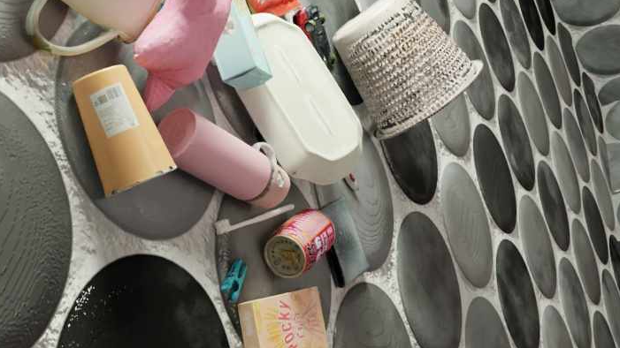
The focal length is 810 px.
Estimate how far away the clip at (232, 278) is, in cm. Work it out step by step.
Edges: (242, 259), (227, 300)
Physical size parallel to the image plane ≈ 5.2 cm
Apparent size = sqrt((242 - 227)^2 + (300 - 259)^2) = 44 px
Distance = focal length * physical size / apparent size = 810 * 5.2 / 44 = 95.7 cm
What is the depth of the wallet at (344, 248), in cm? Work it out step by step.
Edges: (327, 204), (353, 281)
Physical size parallel to the image plane ≈ 12.3 cm
Apparent size = sqrt((353 - 327)^2 + (281 - 204)^2) = 81 px
Distance = focal length * physical size / apparent size = 810 * 12.3 / 81 = 123.0 cm
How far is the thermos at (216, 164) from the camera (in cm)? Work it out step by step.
Edges: (158, 129), (289, 188)
Physical size parallel to the image plane ≈ 17.6 cm
Apparent size = sqrt((289 - 158)^2 + (188 - 129)^2) = 144 px
Distance = focal length * physical size / apparent size = 810 * 17.6 / 144 = 99.0 cm
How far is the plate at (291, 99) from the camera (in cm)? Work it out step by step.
Edges: (250, 15), (352, 173)
Physical size parallel to the image plane ≈ 26.0 cm
Apparent size = sqrt((352 - 250)^2 + (173 - 15)^2) = 188 px
Distance = focal length * physical size / apparent size = 810 * 26.0 / 188 = 112.0 cm
